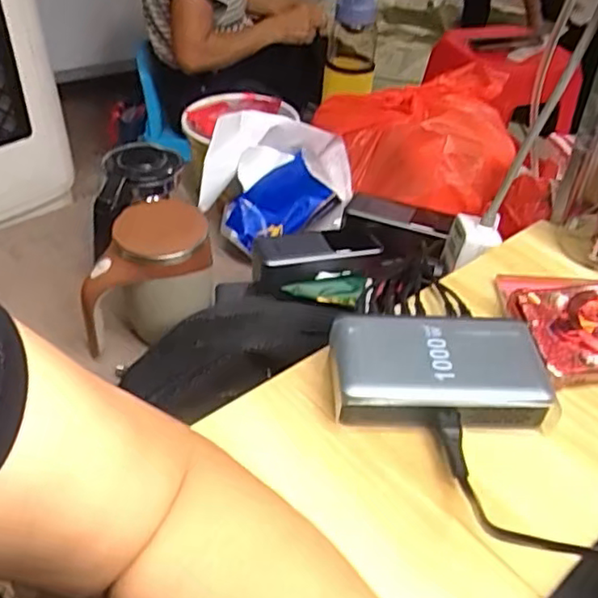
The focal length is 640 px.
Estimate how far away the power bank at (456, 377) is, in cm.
40.2
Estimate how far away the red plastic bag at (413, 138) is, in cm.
75.4
